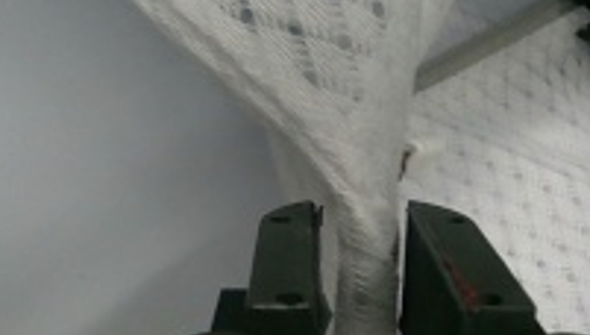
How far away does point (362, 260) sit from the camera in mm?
92

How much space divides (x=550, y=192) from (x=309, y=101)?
99 millimetres

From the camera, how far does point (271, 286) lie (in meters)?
0.076

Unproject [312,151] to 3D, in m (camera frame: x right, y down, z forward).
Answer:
(0.002, -0.002, 0.091)

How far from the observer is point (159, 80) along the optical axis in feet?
0.553

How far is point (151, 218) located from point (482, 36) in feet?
0.343

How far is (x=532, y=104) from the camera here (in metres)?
0.176

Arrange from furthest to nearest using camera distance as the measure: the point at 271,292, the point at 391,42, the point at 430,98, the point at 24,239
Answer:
the point at 430,98
the point at 24,239
the point at 391,42
the point at 271,292

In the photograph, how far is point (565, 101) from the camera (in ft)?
0.585

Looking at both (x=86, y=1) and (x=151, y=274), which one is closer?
(x=151, y=274)

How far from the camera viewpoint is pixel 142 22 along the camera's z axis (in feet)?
0.576

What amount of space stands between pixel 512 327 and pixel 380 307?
1.06 inches

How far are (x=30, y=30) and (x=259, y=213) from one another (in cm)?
7.7

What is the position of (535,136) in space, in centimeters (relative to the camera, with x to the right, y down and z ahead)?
(6.4, -0.8, 17.1)

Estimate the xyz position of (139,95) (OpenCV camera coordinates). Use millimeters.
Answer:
(-40, -18, 166)

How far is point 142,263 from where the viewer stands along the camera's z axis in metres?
0.147

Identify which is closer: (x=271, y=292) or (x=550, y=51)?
(x=271, y=292)

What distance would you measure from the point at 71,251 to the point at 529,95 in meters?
0.126

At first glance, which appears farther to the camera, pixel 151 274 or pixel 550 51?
pixel 550 51

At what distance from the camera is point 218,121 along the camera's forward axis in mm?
166

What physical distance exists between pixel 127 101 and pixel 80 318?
0.056 m

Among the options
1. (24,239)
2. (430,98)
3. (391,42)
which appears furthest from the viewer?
(430,98)

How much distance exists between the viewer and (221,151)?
6.39 inches
